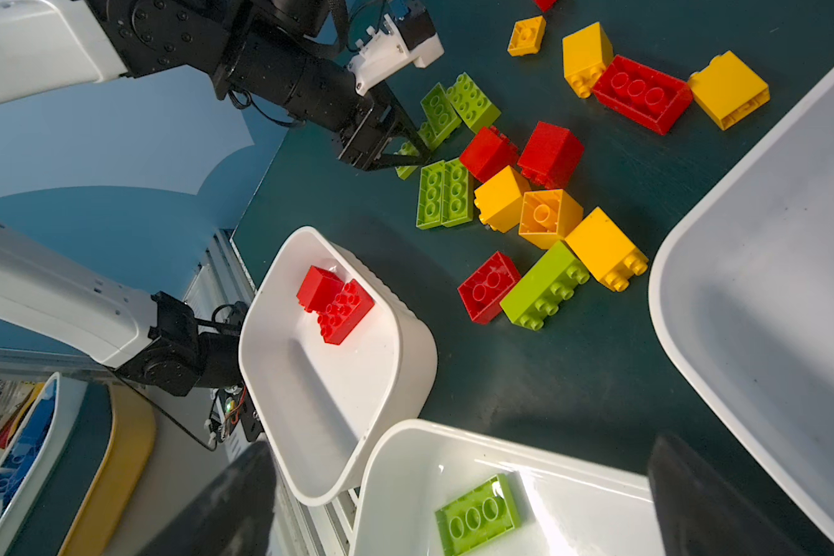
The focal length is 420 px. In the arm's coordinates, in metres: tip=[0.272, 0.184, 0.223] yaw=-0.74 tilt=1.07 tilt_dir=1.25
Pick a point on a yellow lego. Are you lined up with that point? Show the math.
Yellow lego: pixel (730, 91)
Going straight down, the gripper lands at: (665, 447)
Gap right in the picture ≈ 0.085 m
Gap up in the picture ≈ 0.193 m
Picture right, in the arm's axes = (cos(yaw), sin(yaw)) = (cos(-0.74), sin(-0.74)) = (0.738, -0.674)
Picture up, in the arm's axes = (-sin(yaw), cos(yaw)) = (0.674, 0.738)
Move = gap right × picture right + gap up × picture up = 0.085 × (0.738, -0.674) + 0.193 × (0.674, 0.738) = (0.193, 0.085) m
New position = tip + move = (0.272, 0.184) + (0.193, 0.085) = (0.465, 0.269) m
Length of the move = √(0.193² + 0.085²) = 0.211 m
Lined up (within 0.02 m)? 0.211 ≥ 0.02, so no
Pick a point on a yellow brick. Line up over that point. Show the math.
Yellow brick: pixel (584, 47)
Going straight down, the gripper lands at: (665, 447)
Gap right in the picture ≈ 0.006 m (measured in the arm's xy plane; from this camera angle, the point appears left of the landing spot)
Gap up in the picture ≈ 0.271 m
Picture right, in the arm's axes = (cos(yaw), sin(yaw)) = (cos(-0.74), sin(-0.74)) = (0.738, -0.674)
Picture up, in the arm's axes = (-sin(yaw), cos(yaw)) = (0.674, 0.738)
Move = gap right × picture right + gap up × picture up = 0.006 × (0.738, -0.674) + 0.271 × (0.674, 0.738) = (0.187, 0.196) m
New position = tip + move = (0.272, 0.184) + (0.187, 0.196) = (0.459, 0.380) m
Length of the move = √(0.187² + 0.196²) = 0.271 m
Lined up before the move (within 0.02 m)? 0.271 ≥ 0.02, so no
